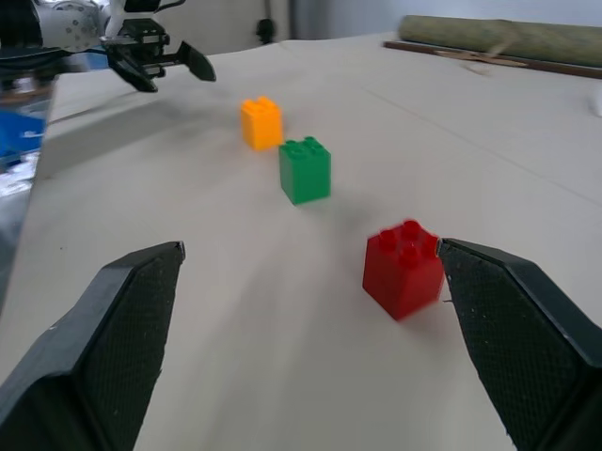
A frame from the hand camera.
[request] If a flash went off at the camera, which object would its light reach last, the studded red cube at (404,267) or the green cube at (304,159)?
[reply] The green cube
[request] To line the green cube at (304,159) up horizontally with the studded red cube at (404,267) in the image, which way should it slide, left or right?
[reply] Right
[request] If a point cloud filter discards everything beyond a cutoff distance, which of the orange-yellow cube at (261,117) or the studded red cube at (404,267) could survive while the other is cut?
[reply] The studded red cube
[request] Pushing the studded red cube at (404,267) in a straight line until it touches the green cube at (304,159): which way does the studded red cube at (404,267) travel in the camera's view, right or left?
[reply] Left
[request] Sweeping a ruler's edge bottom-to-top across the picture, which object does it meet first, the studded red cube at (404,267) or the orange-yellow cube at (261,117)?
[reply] The studded red cube
